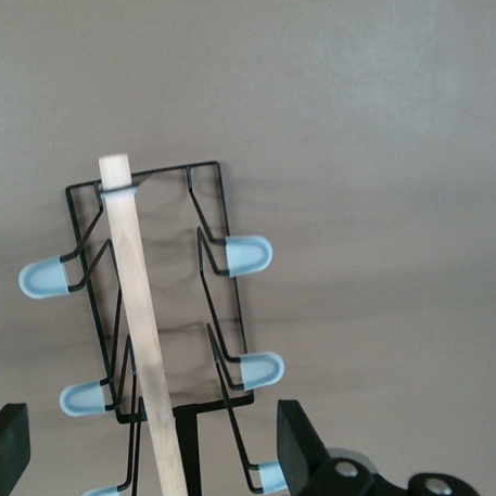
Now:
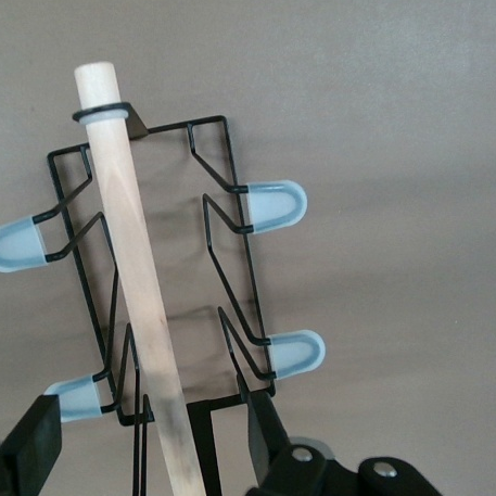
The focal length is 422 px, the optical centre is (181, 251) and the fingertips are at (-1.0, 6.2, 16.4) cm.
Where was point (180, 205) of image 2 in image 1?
[178, 234]
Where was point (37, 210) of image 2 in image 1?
[60, 245]
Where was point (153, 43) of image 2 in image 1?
[160, 97]
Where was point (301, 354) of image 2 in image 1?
[265, 371]
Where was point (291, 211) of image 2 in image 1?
[260, 259]
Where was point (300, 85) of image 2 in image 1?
[284, 136]
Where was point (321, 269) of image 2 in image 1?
[297, 294]
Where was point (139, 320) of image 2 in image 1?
[139, 349]
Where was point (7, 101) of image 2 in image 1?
[32, 140]
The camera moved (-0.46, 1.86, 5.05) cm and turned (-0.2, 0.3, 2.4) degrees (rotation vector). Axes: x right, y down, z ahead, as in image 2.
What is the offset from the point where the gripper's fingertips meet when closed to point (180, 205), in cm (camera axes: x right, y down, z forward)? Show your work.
Match in image 1: (178, 234)
Lens distortion: small
Corrected for the turn = (178, 234) rotated by (0.2, -0.3, -2.4) degrees = (175, 233)
Disparity in y = 233 - 205 = 28 px
Pixels from centre = 233 - 251 = -18 px
Depth = (focal length × move down - pixels from centre × move ahead) / disparity = (422 × 1.86 - (-18) × 5.05) / 28 = (784.92 - (-90.9)) / 28 = 875.82 / 28 = 31.3 cm
Right of the camera = (x - centre x) × depth / focal length = (180 - 181) × 31.3 / 422 = -0.1 cm
Down from the camera = (y - centre y) × depth / focal length = (205 - 251) × 31.3 / 422 = -3.4 cm
Offset = (right, down, depth) - fingertips = (-0.1, -3.4, 31.3) - (-1.0, 6.2, 16.4) = (0.9, -9.6, 14.9) cm
Would the fingertips close on that exact spot? no
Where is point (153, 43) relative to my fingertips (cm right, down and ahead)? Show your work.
Match in image 1: (160, 97)
Lens distortion: small
Corrected for the turn = (160, 97) rotated by (0.2, -0.3, -2.4) degrees = (151, 96)
Disparity in y = 96 - 43 = 53 px
Pixels from centre = 96 - 251 = -155 px
Depth = (focal length × move down - pixels from centre × move ahead) / disparity = (422 × 1.86 - (-155) × 5.05) / 53 = (784.92 - (-782.75)) / 53 = 1567.67 / 53 = 29.6 cm
Right of the camera = (x - centre x) × depth / focal length = (153 - 181) × 29.6 / 422 = -2.0 cm
Down from the camera = (y - centre y) × depth / focal length = (43 - 251) × 29.6 / 422 = -14.6 cm
Offset = (right, down, depth) - fingertips = (-2.0, -14.6, 29.6) - (-1.0, 6.2, 16.4) = (-1.0, -20.8, 13.2) cm
Would the fingertips close on that exact spot? no
